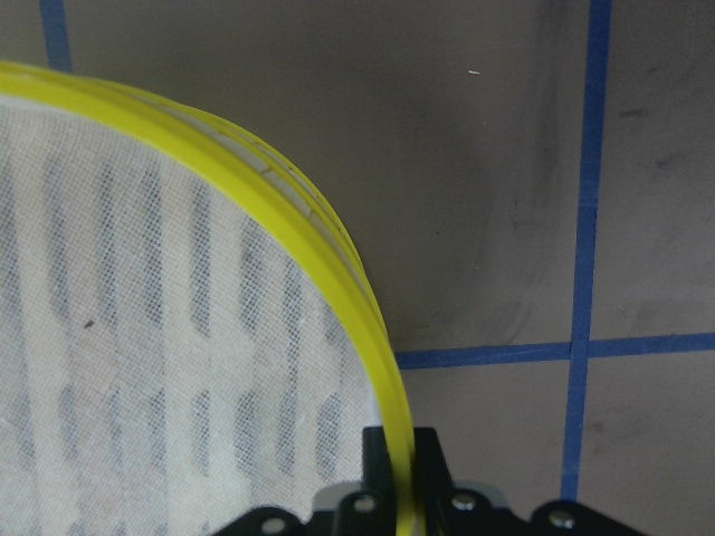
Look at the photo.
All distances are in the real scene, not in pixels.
A straight line from the spot at pixel <403, 192> to the spot at pixel <227, 318> would be 0.12 meters long.
The spot at pixel <539, 360> has a depth from the camera of 0.27 meters.
From where the picture was taken, the spot at pixel <321, 506> is about 0.12 meters away.
